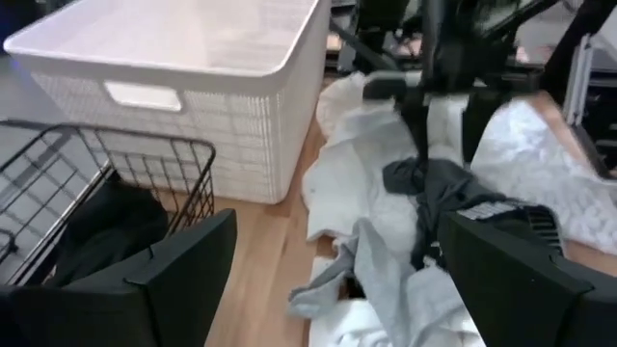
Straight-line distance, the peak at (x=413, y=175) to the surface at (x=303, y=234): 6 inches.
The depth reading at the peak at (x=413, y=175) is 16 inches.
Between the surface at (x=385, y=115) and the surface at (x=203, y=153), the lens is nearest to the surface at (x=203, y=153).
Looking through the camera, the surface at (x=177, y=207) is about 18 inches away.
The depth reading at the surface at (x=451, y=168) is 16 inches.
